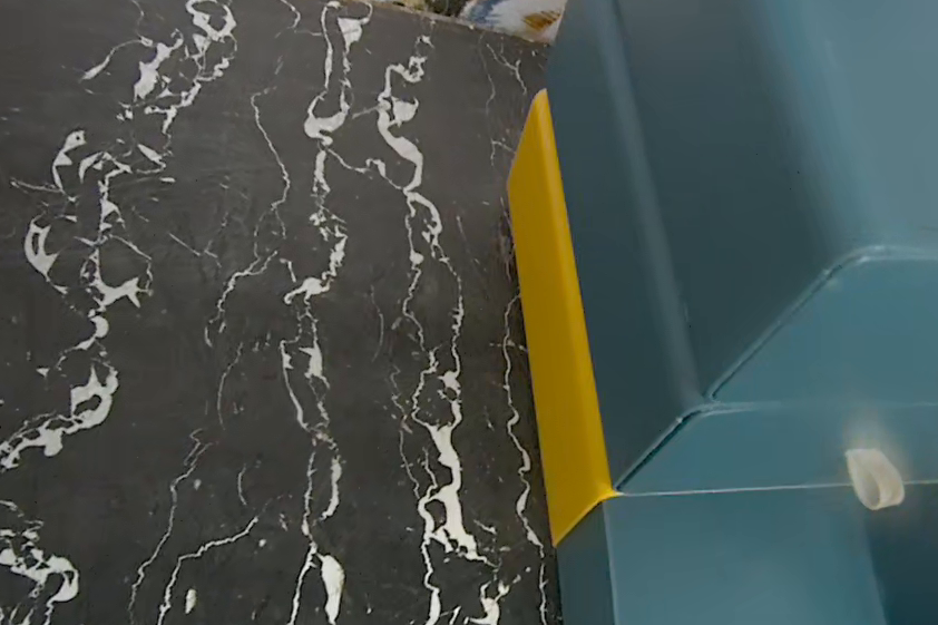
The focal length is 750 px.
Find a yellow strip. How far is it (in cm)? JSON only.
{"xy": [566, 402], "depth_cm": 32.6}
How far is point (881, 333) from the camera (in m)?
0.200
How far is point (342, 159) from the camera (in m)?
0.406
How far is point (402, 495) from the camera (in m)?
0.342
